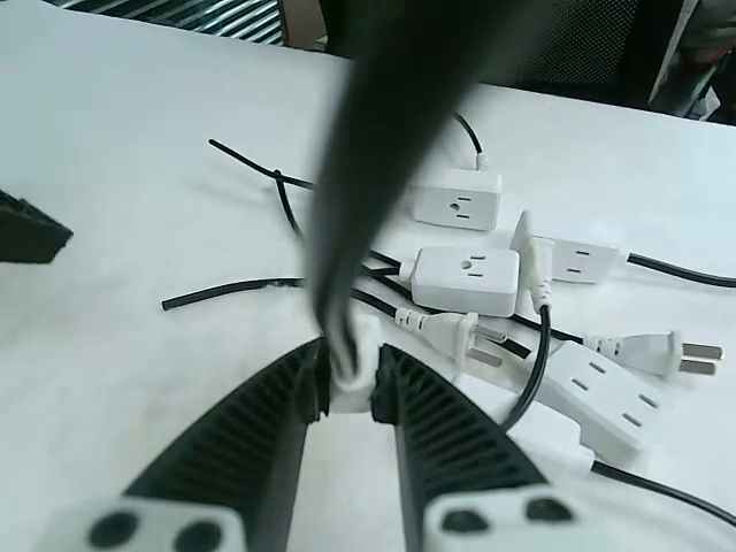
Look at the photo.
Operator: Which is nearer to the camera, would you say: the surface at [613, 98] or the white two-prong plug near [349, 362]?
Robot: the white two-prong plug near [349, 362]
Operator: Which is more close to camera, the surface at [309, 113] or the surface at [633, 503]?
Robot: the surface at [633, 503]
Operator: Where along the depth axis is the surface at [284, 243], counting from the camera? Roughly is fine.
Robot: ~31cm
Operator: Depth comparison between the surface at [461, 475] and the surface at [30, 416]: which is farther?
Robot: the surface at [30, 416]
Operator: What's the distance to the surface at [297, 252] from the camera position? Roughly is fine.
Robot: ~30cm
Operator: What distance is there between the white two-prong plug near [349, 362] and the surface at [633, 503]? Roughly is fine.
Robot: ~14cm
